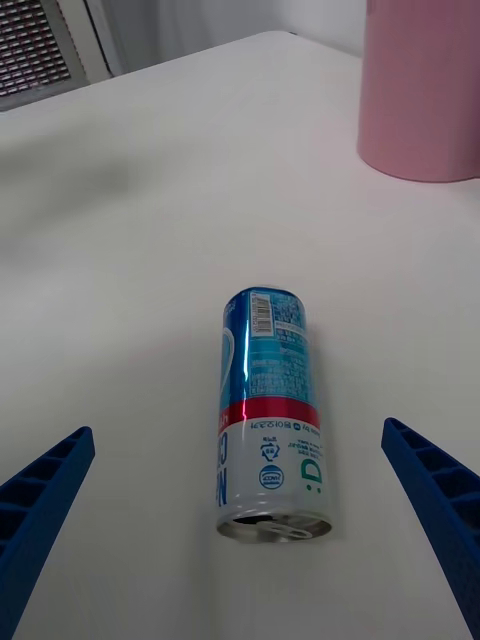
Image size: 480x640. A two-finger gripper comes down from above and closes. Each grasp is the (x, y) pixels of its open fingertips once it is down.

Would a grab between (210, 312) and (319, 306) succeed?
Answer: No

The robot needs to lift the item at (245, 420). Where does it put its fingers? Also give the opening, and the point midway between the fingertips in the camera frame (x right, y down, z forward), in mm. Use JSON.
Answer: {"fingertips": [[204, 410], [335, 402]], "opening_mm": 73, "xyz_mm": [18, 47, 219]}

